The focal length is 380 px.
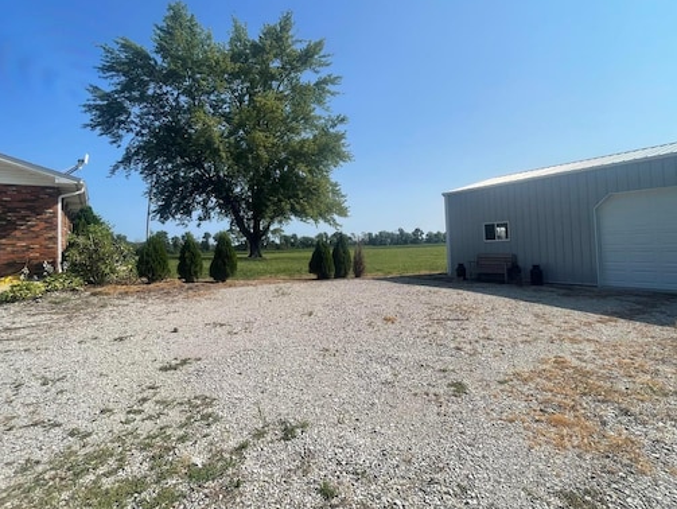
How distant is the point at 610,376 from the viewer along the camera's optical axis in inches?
150

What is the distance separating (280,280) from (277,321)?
673cm

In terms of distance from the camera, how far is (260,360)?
4582 mm

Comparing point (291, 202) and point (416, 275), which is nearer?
point (416, 275)

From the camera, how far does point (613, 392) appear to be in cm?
341

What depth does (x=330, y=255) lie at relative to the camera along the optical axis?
45.6 feet

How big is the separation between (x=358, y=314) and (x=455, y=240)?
7988 mm

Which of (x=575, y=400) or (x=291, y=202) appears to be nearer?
(x=575, y=400)

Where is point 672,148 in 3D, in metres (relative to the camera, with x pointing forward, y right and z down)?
(9.21, 8.45, -2.68)

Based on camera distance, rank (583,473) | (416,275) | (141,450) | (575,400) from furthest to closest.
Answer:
(416,275) > (575,400) > (141,450) > (583,473)

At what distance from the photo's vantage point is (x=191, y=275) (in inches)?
481

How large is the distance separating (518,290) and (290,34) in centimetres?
2362

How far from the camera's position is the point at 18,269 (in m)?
11.0

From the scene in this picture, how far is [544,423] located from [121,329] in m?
5.99

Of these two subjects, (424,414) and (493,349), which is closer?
(424,414)

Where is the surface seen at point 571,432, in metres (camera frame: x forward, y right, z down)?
(2.74, 1.65, 1.26)

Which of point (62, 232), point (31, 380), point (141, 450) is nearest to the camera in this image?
point (141, 450)

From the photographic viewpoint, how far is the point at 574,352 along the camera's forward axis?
4.60 metres

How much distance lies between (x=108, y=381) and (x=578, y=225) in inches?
441

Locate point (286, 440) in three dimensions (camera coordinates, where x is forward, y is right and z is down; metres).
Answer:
(2.77, -0.36, 1.28)

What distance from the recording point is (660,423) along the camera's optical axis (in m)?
2.84

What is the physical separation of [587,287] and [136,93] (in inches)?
1061

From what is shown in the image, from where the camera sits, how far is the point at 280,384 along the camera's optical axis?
3.82 meters
